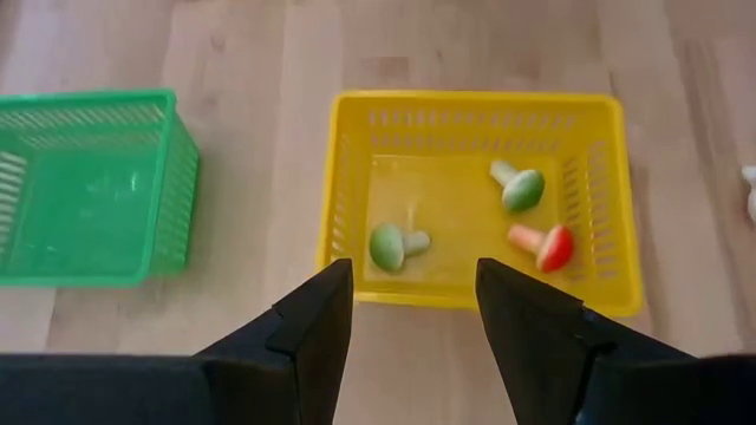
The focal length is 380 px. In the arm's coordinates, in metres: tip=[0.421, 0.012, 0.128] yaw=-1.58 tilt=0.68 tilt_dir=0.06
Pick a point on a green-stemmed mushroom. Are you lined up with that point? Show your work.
Green-stemmed mushroom: at (523, 183)
Spot straight below the gripper: (413, 308)
Error right in the image ≈ 0.065 m
Error up in the image ≈ 0.071 m
Image right, in the arm's axes = (cos(yaw), sin(yaw)) = (cos(-1.58), sin(-1.58)) = (-0.009, -1.000)
Image up, in the arm's axes = (-sin(yaw), cos(yaw)) = (1.000, -0.009)
Move = error right × image right + error up × image up = 0.065 × (-0.009, -1.000) + 0.071 × (1.000, -0.009) = (0.070, -0.066) m
New position = tip + move = (0.421, 0.012) + (0.070, -0.066) = (0.491, -0.054) m
Distance to move = √(0.070² + (-0.066)²) = 0.096 m
Lined up (within 0.02 m)? 0.096 ≥ 0.02, so no
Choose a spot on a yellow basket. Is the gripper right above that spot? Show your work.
Yellow basket: at (418, 141)
Spot straight below the gripper: (413, 308)
Error right in the image ≈ 0.007 m
Error up in the image ≈ 0.106 m
Image right, in the arm's axes = (cos(yaw), sin(yaw)) = (cos(-1.58), sin(-1.58)) = (-0.009, -1.000)
Image up, in the arm's axes = (-sin(yaw), cos(yaw)) = (1.000, -0.009)
Move = error right × image right + error up × image up = 0.007 × (-0.009, -1.000) + 0.106 × (1.000, -0.009) = (0.106, -0.008) m
New position = tip + move = (0.421, 0.012) + (0.106, -0.008) = (0.527, 0.004) m
Distance to move = √(0.106² + (-0.008)²) = 0.106 m
Lined up (within 0.02 m)? 0.106 ≥ 0.02, so no
